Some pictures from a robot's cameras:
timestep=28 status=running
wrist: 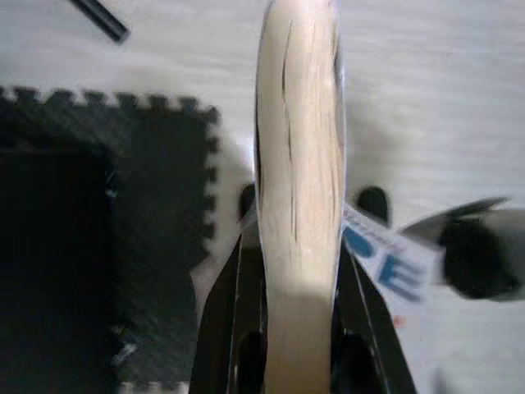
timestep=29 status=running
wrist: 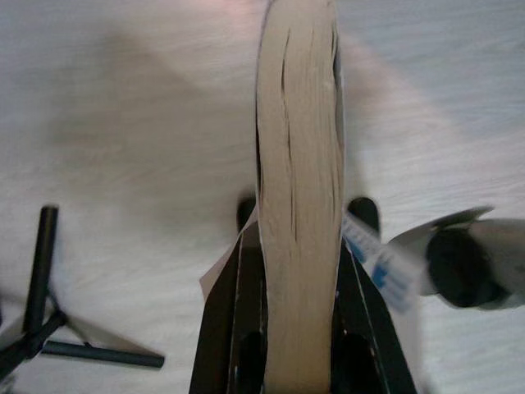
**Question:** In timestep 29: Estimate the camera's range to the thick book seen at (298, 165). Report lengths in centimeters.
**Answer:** 6.7 centimetres

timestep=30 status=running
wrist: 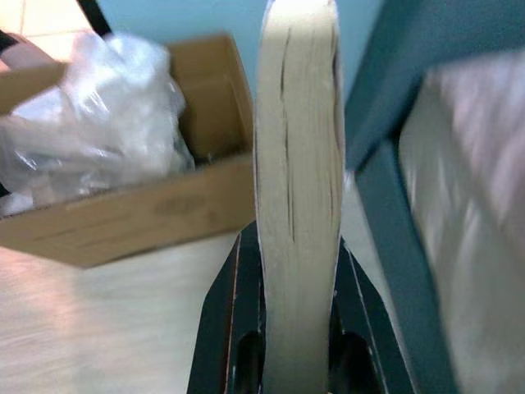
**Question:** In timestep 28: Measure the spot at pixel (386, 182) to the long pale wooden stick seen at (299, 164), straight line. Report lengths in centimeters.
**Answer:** 60.6 centimetres

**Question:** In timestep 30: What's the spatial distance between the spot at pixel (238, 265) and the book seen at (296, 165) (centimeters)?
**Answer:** 2.7 centimetres

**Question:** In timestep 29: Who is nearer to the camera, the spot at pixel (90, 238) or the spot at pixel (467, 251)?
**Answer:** the spot at pixel (467, 251)

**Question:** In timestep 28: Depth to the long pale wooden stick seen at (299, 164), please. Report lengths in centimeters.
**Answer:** 6.5 centimetres

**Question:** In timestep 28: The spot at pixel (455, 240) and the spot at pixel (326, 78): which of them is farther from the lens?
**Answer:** the spot at pixel (455, 240)

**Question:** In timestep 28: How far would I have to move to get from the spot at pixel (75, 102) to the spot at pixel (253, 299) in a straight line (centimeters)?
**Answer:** 60.9 centimetres

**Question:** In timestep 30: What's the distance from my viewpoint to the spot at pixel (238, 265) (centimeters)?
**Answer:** 7.7 centimetres

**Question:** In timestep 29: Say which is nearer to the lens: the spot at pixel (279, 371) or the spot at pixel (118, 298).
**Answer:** the spot at pixel (279, 371)

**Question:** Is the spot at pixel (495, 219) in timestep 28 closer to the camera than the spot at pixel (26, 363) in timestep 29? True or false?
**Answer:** true

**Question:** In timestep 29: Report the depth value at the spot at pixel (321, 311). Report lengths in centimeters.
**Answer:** 6.6 centimetres

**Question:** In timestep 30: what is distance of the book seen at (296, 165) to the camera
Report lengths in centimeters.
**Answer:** 6.8 centimetres

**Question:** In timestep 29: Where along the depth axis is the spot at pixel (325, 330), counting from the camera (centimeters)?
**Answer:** 6.5 centimetres

